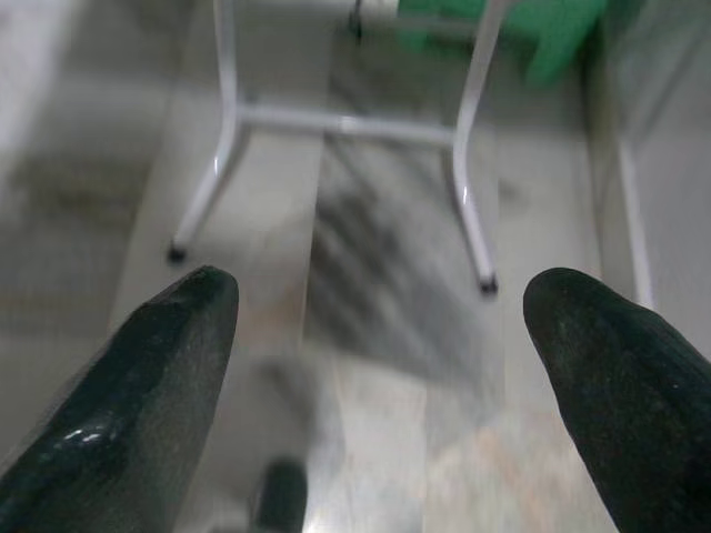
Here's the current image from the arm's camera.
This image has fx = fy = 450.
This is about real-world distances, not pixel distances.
| direct distance the spot at column 312, row 307–the spot at column 453, row 458 | 305 millimeters. |
| depth to the spot at column 453, row 458 | 646 millimeters. |
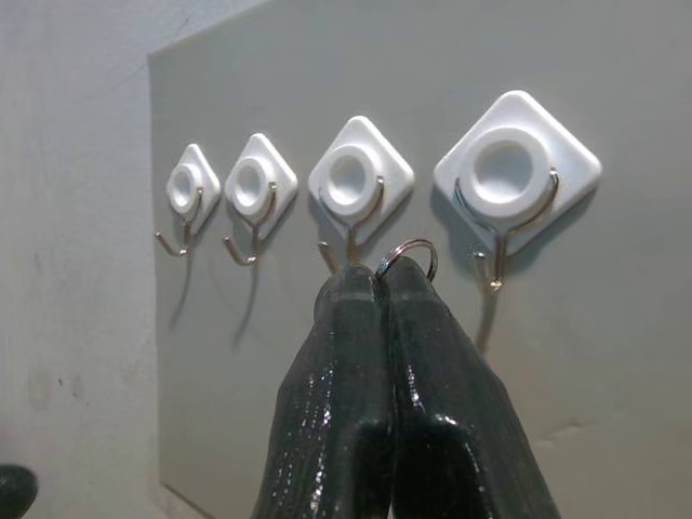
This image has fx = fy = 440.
| direct distance the spot at column 53, row 64–the spot at column 484, row 196 | 429 millimeters. |
| depth to the spot at column 588, row 222 | 128 millimeters. |
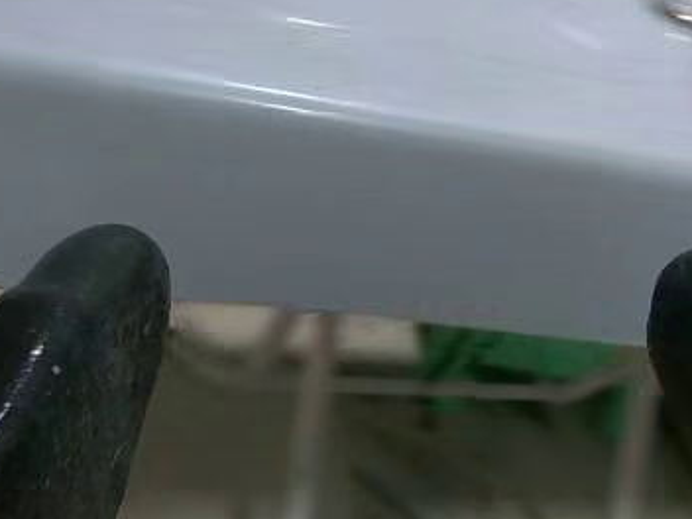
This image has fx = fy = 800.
| direct distance the spot at column 42, row 413–the spot at column 297, row 470 | 676 millimeters. |
| depth to the spot at column 42, row 413 | 64 millimeters. |
